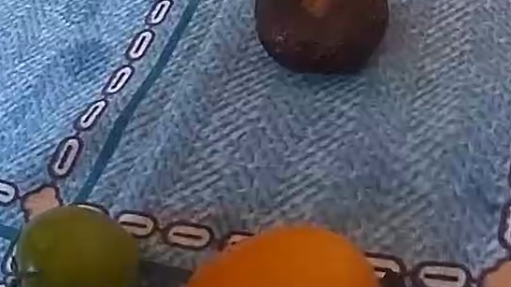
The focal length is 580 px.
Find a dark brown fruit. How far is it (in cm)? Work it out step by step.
Location: (321, 4)
Endpoints: (255, 7), (387, 7)
Apparent size = 387 - 255 = 132 px
Actual size ≈ 3.8 cm
Distance = focal length * actual size / apparent size = 580 * 3.8 / 132 = 16.7 cm
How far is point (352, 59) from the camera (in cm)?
16.1
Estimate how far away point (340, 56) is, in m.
0.159
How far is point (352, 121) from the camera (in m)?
0.157
